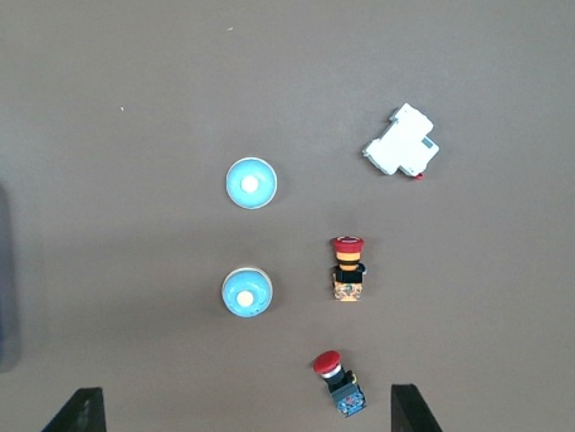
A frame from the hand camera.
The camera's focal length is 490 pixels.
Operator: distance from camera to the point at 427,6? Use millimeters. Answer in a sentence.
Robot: The z-distance from the camera to the point at 427,6 is 590 mm.
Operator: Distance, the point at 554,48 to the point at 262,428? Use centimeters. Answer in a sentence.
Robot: The point at 262,428 lies at a distance from the point at 554,48 of about 60.9 cm.
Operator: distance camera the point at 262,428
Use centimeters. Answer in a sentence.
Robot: The depth of the point at 262,428 is 64.8 cm.
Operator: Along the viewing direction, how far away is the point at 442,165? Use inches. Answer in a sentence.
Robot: The range from the camera to the point at 442,165 is 24.0 in.
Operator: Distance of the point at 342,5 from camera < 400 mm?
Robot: No.
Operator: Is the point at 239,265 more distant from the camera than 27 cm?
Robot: Yes.
